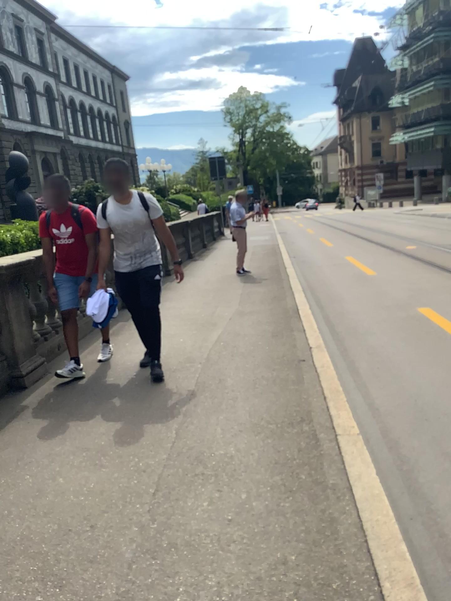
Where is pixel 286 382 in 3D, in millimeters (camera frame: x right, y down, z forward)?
(488, 698, 3895)

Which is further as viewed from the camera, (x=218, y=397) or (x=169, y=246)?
(x=169, y=246)

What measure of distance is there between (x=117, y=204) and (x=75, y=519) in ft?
8.51

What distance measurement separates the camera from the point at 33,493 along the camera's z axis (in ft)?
8.59

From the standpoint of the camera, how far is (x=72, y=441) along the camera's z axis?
316 cm

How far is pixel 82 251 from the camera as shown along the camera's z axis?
435 centimetres

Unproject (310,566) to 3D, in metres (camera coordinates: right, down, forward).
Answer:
(0.34, 1.07, 1.95)

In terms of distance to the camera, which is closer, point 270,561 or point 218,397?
point 270,561

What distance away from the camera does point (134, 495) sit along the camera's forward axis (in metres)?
2.54

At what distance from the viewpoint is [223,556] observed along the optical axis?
2.05m

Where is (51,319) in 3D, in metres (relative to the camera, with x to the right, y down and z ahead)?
(-1.56, 0.23, 4.47)

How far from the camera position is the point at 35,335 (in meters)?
4.34

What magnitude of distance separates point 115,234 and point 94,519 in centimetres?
249

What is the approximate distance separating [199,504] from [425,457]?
132 cm

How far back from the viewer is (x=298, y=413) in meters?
3.35

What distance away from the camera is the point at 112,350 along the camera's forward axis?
498 cm

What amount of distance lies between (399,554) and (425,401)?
174cm

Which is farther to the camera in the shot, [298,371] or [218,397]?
[298,371]

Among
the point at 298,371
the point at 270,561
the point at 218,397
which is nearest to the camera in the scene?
the point at 270,561

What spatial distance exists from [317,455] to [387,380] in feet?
4.88

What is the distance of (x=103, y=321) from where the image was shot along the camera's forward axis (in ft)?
13.8

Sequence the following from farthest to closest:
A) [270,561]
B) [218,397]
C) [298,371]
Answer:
[298,371], [218,397], [270,561]

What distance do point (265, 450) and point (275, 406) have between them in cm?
62
